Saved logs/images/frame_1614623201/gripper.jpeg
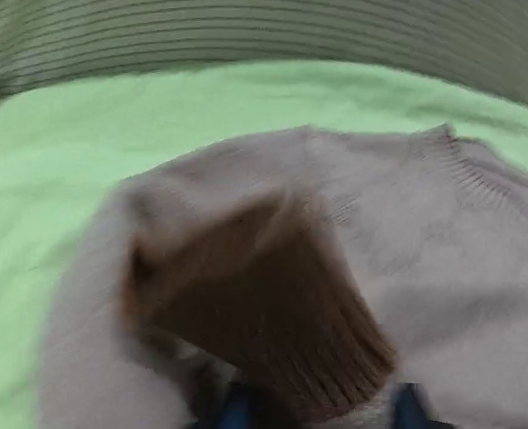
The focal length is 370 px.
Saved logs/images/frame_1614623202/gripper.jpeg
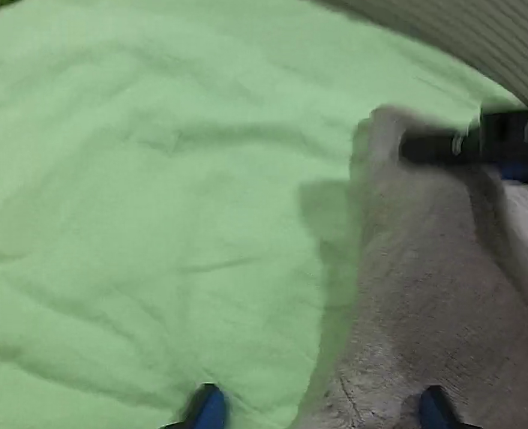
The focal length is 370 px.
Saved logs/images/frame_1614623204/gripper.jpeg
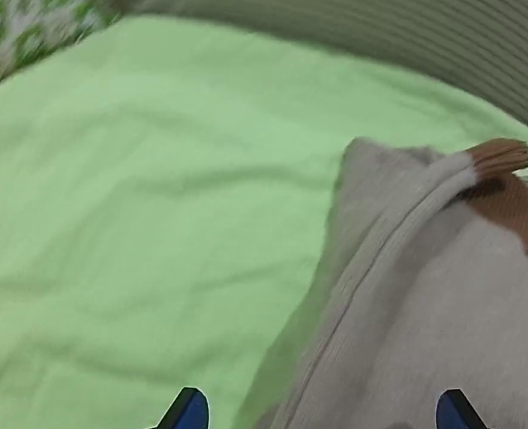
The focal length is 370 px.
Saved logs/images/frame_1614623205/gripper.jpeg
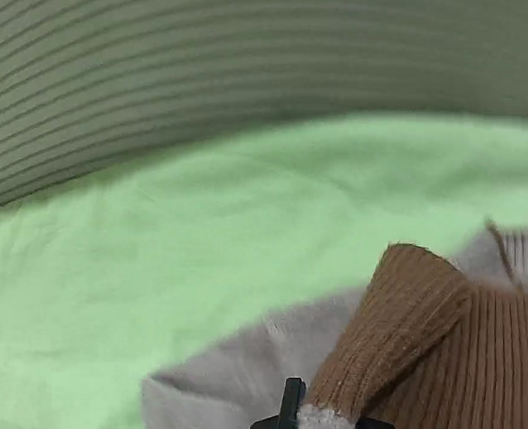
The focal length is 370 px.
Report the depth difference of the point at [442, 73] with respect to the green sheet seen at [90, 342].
about 0.028 meters
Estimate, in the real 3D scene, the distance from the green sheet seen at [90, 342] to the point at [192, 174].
about 0.119 meters
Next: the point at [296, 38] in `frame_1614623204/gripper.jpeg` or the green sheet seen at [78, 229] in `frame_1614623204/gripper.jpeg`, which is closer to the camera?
the green sheet seen at [78, 229] in `frame_1614623204/gripper.jpeg`
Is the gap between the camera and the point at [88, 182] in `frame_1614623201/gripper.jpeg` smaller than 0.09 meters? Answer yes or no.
no
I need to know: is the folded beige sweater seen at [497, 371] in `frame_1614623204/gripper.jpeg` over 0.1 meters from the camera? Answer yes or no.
yes
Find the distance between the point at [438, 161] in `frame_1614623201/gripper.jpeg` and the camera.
about 0.229 meters
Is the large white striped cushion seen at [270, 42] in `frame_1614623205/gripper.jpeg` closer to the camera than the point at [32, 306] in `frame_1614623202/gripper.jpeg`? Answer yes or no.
no
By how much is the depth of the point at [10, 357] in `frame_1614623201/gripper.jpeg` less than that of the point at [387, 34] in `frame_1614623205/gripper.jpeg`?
0.052 meters
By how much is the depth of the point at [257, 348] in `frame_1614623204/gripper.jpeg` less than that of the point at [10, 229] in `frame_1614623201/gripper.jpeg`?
0.030 meters
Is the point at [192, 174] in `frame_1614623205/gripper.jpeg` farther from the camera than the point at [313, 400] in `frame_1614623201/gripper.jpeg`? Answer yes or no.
yes
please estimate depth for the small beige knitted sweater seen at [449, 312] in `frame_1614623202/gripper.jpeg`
about 0.130 meters
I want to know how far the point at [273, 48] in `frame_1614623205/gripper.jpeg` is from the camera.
about 0.198 meters
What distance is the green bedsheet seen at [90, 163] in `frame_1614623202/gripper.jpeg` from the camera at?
about 0.159 meters
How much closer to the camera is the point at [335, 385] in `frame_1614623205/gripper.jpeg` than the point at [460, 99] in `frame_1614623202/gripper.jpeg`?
0.179 meters
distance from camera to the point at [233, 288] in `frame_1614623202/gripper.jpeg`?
about 0.139 meters
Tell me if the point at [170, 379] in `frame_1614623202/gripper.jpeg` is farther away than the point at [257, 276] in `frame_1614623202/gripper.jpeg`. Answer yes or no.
no
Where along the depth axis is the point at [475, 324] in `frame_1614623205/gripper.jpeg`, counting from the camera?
about 0.139 meters
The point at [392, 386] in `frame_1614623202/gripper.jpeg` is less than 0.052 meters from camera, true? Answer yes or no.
no
